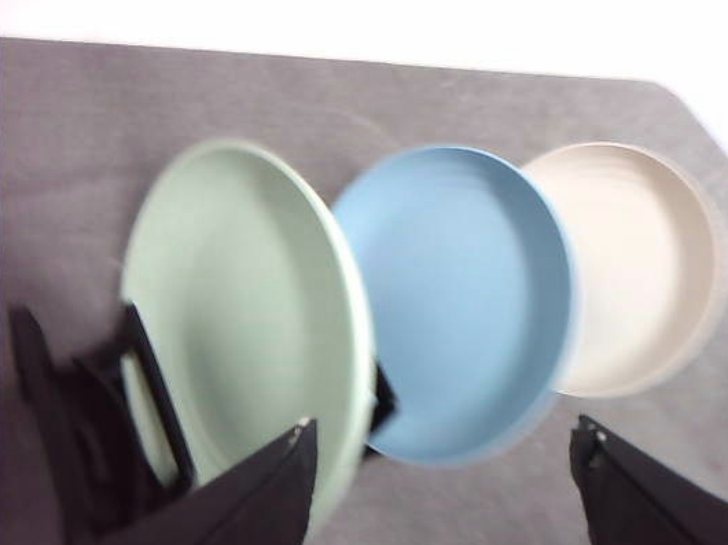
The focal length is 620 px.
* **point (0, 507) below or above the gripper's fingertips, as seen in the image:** below
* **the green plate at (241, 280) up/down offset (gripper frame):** 1.2 inches down
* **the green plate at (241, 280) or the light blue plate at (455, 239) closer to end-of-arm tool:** the green plate
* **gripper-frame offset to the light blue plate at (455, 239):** 0.2 inches to the right; 1.1 inches down; 11.3 inches forward
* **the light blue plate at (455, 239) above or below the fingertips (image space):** above
